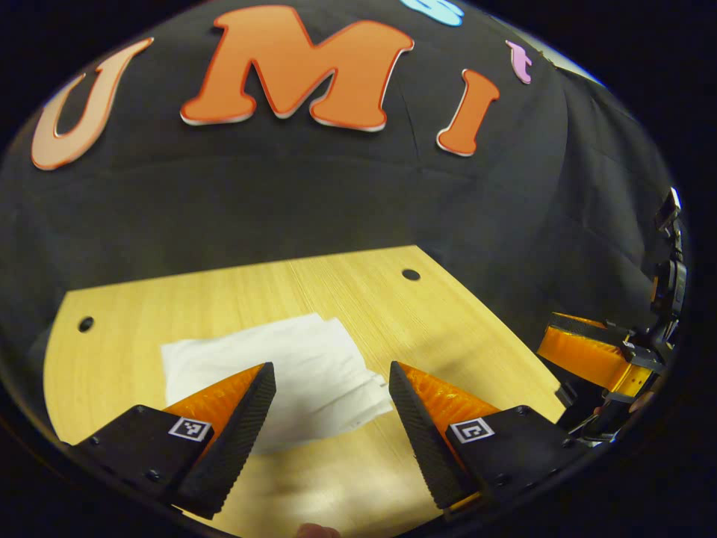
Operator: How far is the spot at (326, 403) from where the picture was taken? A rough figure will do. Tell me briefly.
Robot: Somewhere near 288 millimeters.
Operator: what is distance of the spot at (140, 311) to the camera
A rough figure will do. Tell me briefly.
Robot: Looks like 345 millimeters.
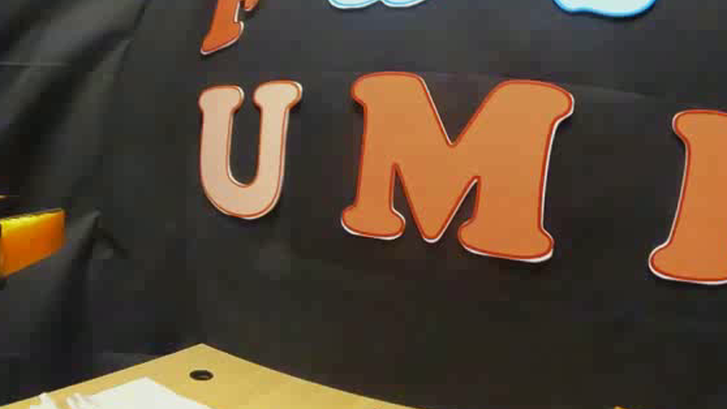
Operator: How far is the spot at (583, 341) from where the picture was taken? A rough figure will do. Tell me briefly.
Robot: Somewhere near 557 millimeters.
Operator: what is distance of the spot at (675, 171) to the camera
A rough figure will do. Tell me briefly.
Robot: Looks like 472 millimeters.
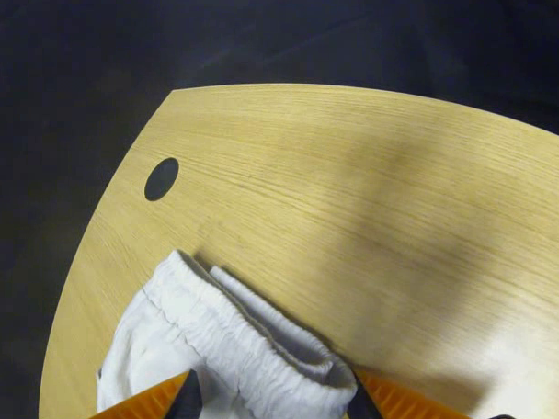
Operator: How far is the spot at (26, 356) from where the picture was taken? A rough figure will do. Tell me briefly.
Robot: Somewhere near 318 millimeters.
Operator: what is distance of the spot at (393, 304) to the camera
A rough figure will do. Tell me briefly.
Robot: Looks like 150 millimeters.
